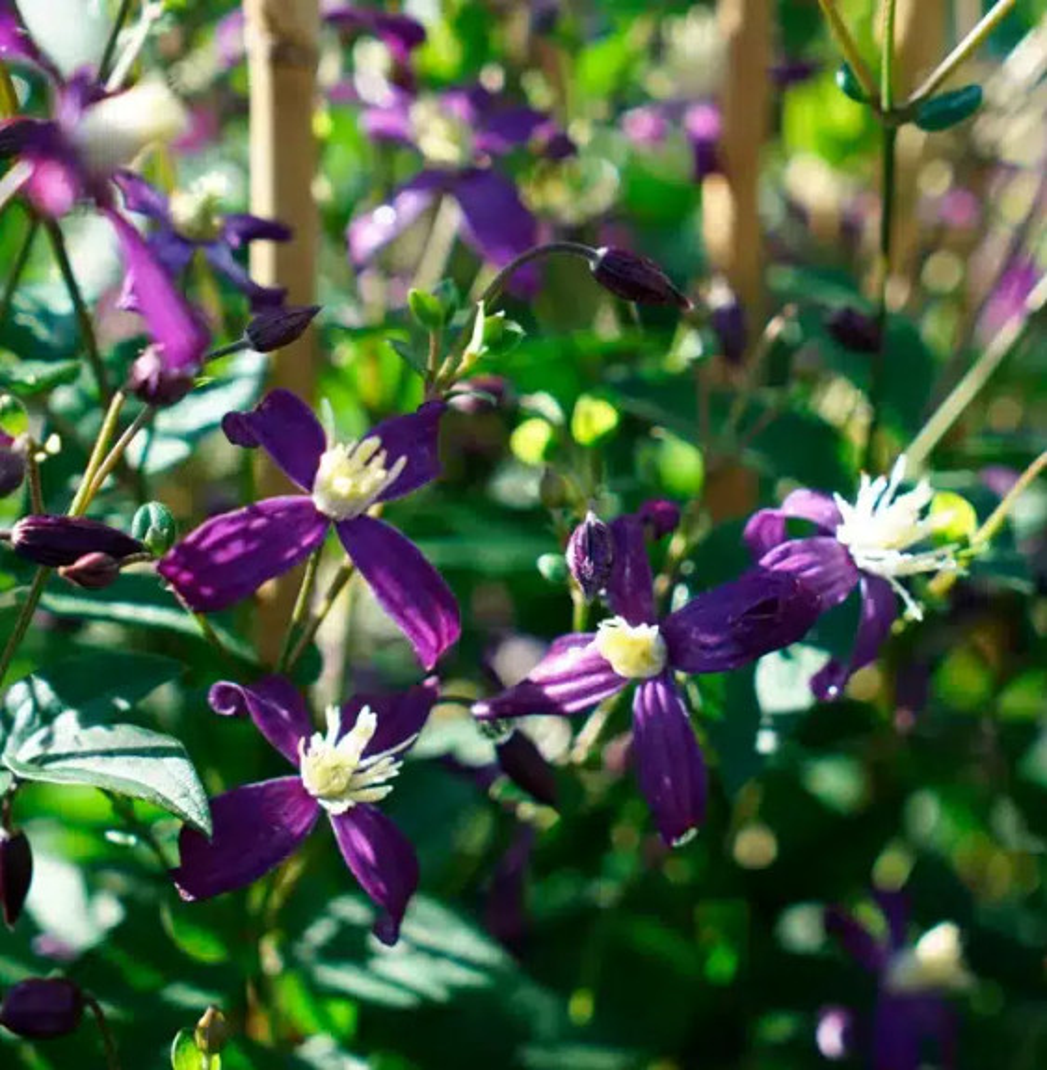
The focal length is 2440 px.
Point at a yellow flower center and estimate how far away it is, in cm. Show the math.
Location: (352, 479)
Endpoints: (317, 507), (385, 454)
Span in pixels = sqrt((385 - 317)**2 + (507 - 454)**2) = 86 px
Real span ~ 1.1 cm
Distance from the camera = focal length * real span / span in pixels = 2440 * 1.1 / 86 = 31.2 cm
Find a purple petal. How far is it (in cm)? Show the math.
Location: (242, 551)
Endpoints: (172, 585), (318, 514)
Span in pixels = sqrt((318 - 172)**2 + (585 - 514)**2) = 162 px
Real span ~ 1.9 cm
Distance from the camera = focal length * real span / span in pixels = 2440 * 1.9 / 162 = 28.6 cm
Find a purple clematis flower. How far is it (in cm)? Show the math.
Location: (655, 665)
Endpoints: (480, 717), (770, 572)
Span in pixels = sqrt((770 - 480)**2 + (717 - 572)**2) = 324 px
Real span ~ 4.0 cm
Distance from the camera = focal length * real span / span in pixels = 2440 * 4.0 / 324 = 30.1 cm
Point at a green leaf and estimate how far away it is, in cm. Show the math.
Location: (116, 765)
Endpoints: (23, 743), (203, 789)
Span in pixels = sqrt((203 - 23)**2 + (789 - 743)**2) = 186 px
Real span ~ 2.1 cm
Distance from the camera = focal length * real span / span in pixels = 2440 * 2.1 / 186 = 27.5 cm
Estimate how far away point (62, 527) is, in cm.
27.2
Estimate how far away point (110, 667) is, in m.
0.292
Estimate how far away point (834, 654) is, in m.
0.312
